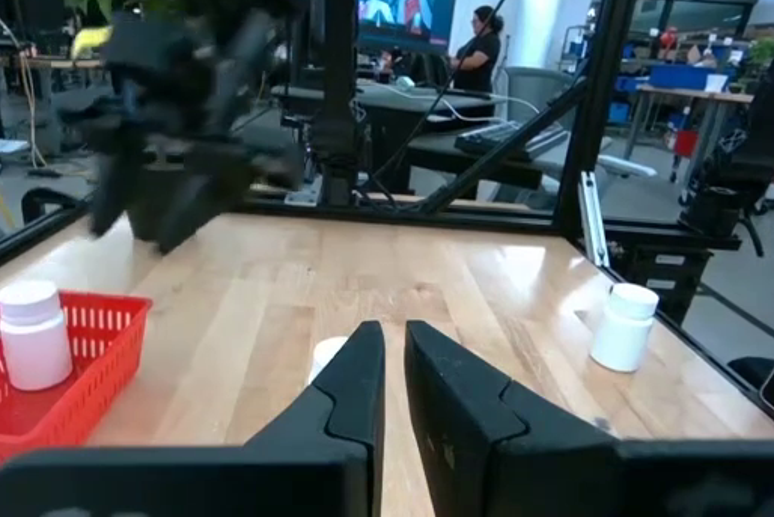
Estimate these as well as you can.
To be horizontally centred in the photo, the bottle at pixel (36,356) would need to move right.
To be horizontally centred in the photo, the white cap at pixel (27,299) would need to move right.
